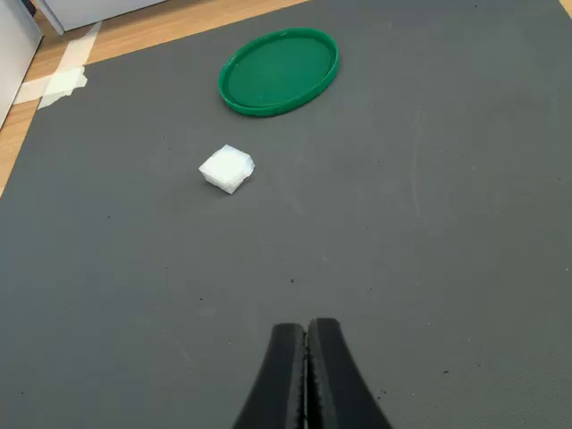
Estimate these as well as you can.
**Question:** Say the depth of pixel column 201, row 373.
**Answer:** Approx. 25.3 cm

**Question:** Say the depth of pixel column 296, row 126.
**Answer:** Approx. 33.6 cm

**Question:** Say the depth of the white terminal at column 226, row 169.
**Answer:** Approx. 31.7 cm

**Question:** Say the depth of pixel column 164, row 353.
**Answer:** Approx. 26.5 cm

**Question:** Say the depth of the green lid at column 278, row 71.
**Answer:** Approx. 37.6 cm

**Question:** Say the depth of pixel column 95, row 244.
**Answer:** Approx. 32.5 cm

